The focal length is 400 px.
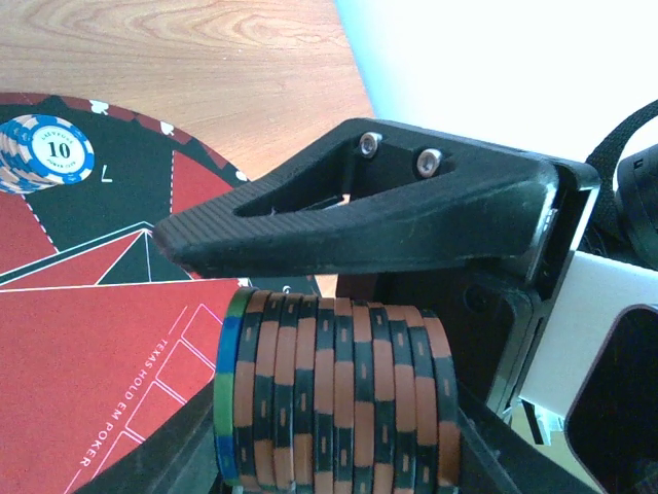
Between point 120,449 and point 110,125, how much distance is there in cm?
23.5

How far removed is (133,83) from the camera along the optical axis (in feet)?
1.101

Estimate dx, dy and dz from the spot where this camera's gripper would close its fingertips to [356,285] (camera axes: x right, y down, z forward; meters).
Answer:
(0.010, -0.021, 0.050)

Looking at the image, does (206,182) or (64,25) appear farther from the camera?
(206,182)

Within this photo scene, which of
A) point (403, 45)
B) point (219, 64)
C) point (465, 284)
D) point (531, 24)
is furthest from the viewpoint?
point (403, 45)

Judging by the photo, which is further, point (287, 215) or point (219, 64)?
point (219, 64)

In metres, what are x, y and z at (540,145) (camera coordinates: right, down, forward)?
(0.400, -0.191, 0.744)

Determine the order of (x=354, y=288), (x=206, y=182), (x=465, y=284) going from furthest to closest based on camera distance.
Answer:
(x=206, y=182) → (x=354, y=288) → (x=465, y=284)

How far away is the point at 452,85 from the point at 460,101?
0.105 ft

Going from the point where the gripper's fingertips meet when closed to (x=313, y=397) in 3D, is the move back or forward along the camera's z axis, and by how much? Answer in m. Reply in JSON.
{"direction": "back", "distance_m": 0.030}

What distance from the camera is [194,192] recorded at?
0.365 meters

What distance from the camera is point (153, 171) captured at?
0.332 metres

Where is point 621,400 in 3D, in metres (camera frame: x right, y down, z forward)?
(0.067, 0.034, 0.090)

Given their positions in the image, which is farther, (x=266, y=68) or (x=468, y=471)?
(x=266, y=68)

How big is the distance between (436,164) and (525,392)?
0.076 metres

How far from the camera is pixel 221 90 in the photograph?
16.85 inches

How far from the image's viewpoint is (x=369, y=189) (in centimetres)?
11.8

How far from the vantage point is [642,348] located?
8.6cm

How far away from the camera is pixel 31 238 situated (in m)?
0.247

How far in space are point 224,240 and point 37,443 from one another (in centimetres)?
24.3

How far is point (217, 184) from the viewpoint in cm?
39.0

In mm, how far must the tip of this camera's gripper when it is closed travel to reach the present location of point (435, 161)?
62

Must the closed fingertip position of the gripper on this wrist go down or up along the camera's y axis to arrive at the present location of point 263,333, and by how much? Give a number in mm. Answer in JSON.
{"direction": "up", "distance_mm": 20}

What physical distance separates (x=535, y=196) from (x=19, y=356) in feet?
0.901

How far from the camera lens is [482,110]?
76.1cm

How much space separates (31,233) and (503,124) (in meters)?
0.760

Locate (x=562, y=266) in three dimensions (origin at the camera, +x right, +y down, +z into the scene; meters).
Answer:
(0.064, 0.005, 0.107)
